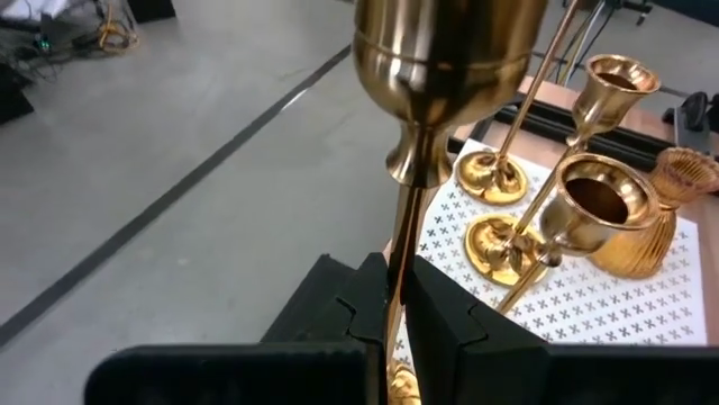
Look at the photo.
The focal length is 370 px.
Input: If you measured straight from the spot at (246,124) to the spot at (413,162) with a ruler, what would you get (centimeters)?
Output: 197.2 cm
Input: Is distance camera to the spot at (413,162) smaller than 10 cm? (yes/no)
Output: yes
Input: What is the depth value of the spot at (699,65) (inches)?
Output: 100.5 in
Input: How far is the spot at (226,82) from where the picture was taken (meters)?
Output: 2.148 m
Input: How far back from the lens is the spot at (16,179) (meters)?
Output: 1.602 m
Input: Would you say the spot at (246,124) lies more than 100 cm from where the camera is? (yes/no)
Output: yes
